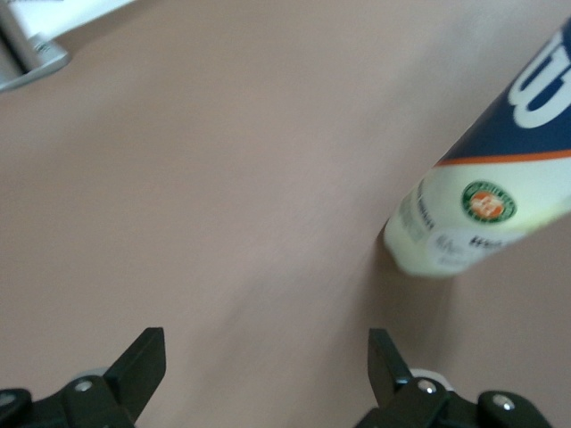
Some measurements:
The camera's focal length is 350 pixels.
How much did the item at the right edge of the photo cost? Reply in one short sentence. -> I can't tell its price from the photo.
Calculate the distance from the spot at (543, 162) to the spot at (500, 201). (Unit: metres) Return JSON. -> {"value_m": 0.031}
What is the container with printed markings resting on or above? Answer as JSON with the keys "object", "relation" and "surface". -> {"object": "printed container", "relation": "on", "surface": "plain beige surface"}
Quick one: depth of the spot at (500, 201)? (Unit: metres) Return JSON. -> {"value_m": 0.187}
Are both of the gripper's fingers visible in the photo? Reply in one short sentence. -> Yes, both fingers can be seen.
